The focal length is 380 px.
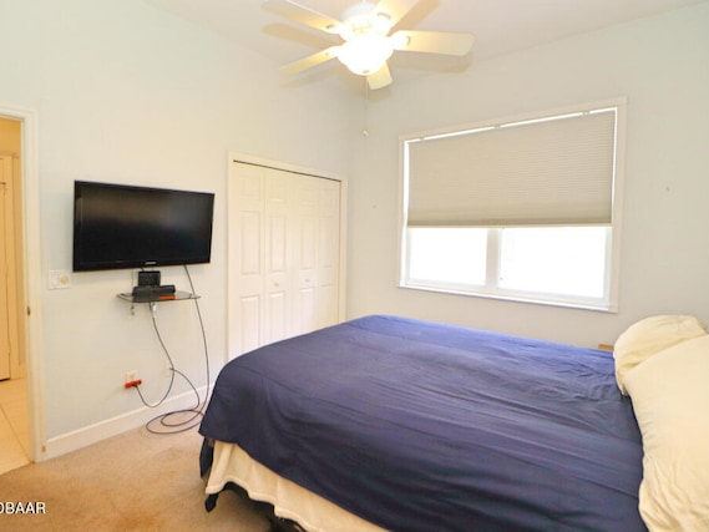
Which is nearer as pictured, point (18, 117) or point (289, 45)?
point (18, 117)

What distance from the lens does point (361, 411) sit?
57.9 inches

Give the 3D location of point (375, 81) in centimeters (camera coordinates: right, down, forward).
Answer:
(13, -114, 238)

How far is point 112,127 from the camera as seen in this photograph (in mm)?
2488

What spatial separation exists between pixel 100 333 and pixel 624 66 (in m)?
4.18

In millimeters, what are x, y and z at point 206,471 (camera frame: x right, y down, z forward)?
(-794, 1099, 2023)

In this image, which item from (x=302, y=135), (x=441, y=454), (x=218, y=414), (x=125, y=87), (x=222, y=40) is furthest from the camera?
(x=302, y=135)

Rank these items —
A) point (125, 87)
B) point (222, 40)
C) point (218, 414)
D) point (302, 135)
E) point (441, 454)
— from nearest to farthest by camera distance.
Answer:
point (441, 454) < point (218, 414) < point (125, 87) < point (222, 40) < point (302, 135)

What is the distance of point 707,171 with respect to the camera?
8.78 feet

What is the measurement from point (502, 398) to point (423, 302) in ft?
7.81

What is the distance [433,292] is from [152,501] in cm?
286

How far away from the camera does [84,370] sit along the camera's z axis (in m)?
2.44

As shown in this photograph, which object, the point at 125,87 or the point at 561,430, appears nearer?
the point at 561,430

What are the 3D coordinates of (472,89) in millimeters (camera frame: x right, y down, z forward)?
(1075, -1615, 3560)

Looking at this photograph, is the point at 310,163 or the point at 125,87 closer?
the point at 125,87

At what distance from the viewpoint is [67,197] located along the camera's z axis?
2.31 m

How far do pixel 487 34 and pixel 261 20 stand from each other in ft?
5.73

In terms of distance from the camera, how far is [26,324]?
2.21 m

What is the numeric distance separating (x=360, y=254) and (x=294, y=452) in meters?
3.03

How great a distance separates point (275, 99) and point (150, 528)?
330cm

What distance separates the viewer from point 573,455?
47.2 inches

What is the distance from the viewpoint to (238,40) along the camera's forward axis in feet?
10.3

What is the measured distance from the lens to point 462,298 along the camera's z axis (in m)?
3.74
